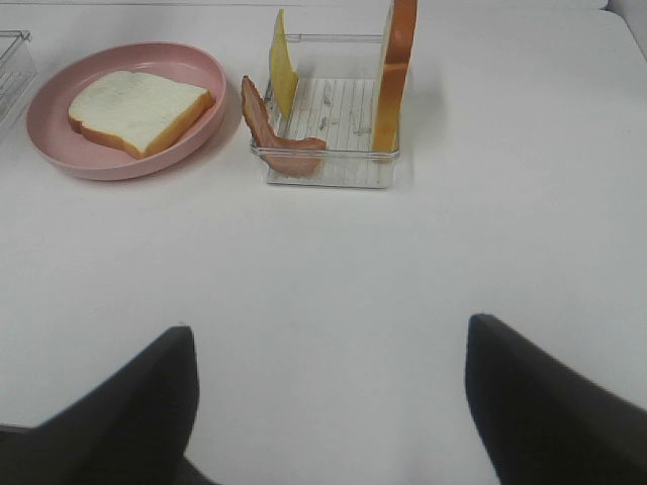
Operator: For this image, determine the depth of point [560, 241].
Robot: 16.7 in
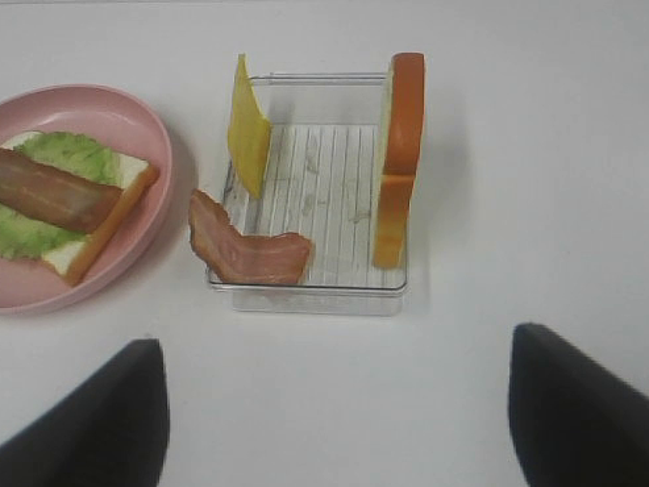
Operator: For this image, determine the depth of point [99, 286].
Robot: 18.4 in
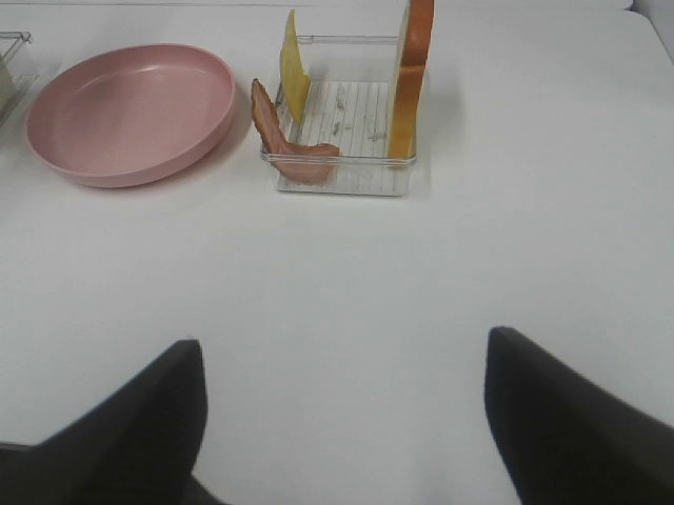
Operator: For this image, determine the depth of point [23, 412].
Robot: 14.2 in
